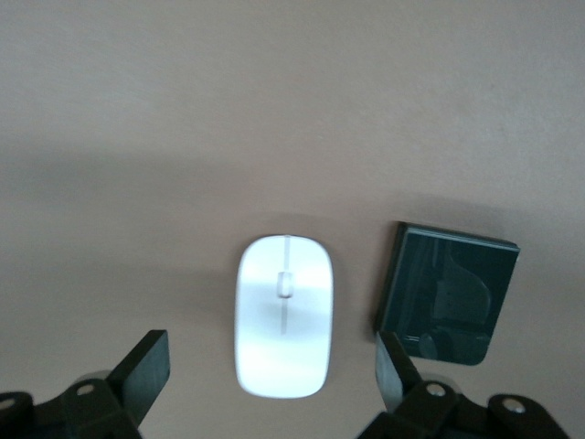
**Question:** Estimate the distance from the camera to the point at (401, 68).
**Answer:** 20.0 cm

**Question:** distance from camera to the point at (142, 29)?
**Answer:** 19.7 cm

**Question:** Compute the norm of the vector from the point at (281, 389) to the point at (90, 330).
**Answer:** 13.2 cm

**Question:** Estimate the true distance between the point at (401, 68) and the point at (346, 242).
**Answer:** 10.6 cm

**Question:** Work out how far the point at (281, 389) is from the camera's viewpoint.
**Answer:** 22.2 cm

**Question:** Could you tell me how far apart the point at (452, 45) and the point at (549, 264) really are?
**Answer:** 14.7 cm

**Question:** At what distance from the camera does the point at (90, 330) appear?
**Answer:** 23.2 cm

